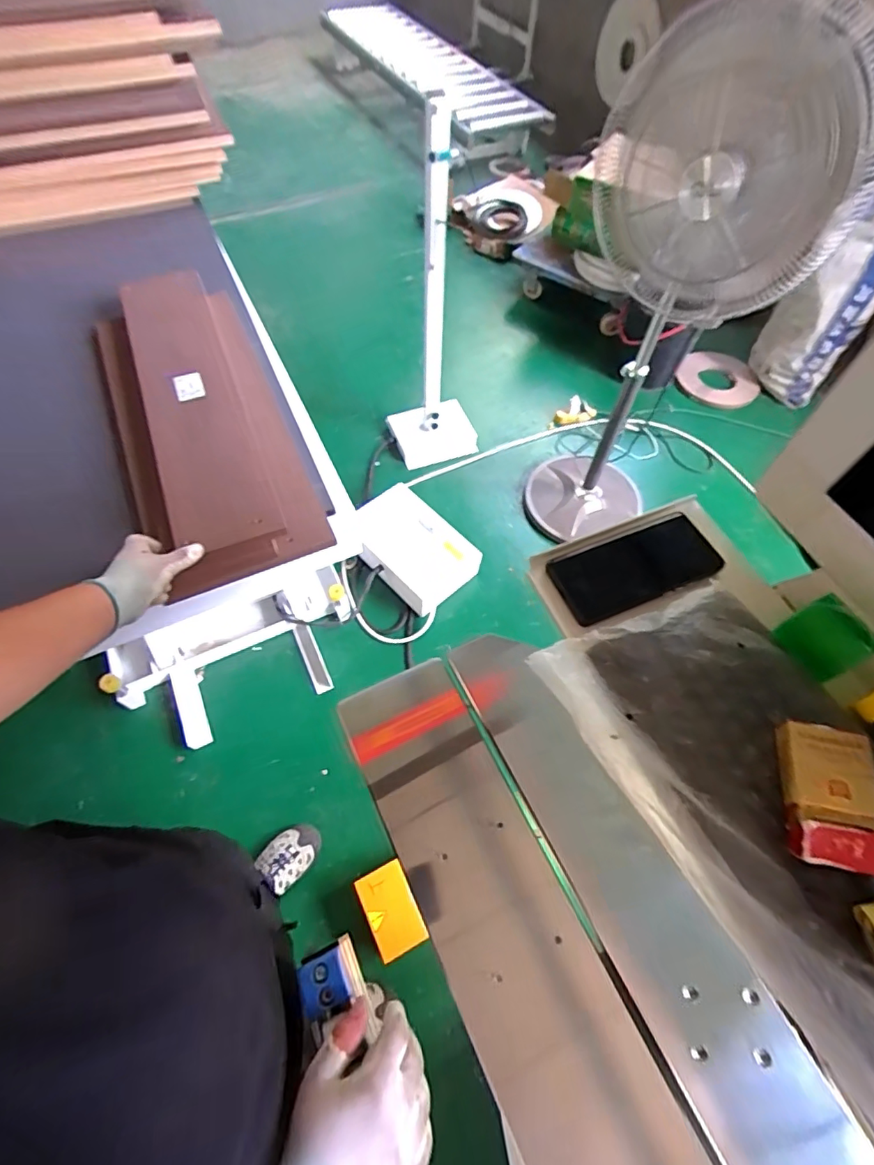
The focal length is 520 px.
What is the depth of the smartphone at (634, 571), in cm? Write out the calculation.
Opposite edges: (561, 598), (706, 539)
True size across the line of sight: about 15.6 cm
Apparent size = sqrt((706 - 561)^2 + (598 - 539)^2) = 157 px
Depth = focal length * true size / apparent size = 520 * 15.6 / 157 = 51.7 cm
